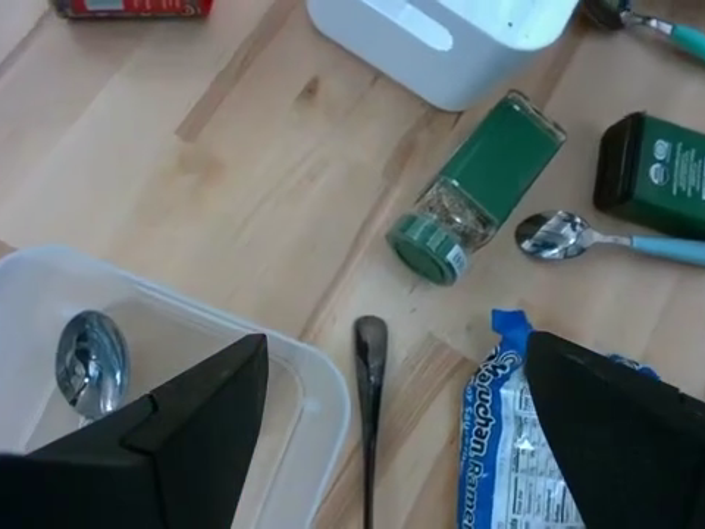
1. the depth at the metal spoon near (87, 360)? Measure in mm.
210 mm
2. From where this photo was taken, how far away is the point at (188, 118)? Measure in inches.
10.5 in
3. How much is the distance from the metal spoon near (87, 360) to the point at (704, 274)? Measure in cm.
36.4 cm
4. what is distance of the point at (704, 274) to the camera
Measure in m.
0.308 m
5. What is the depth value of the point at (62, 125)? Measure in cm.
25.4 cm
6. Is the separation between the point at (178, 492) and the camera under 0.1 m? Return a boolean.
true
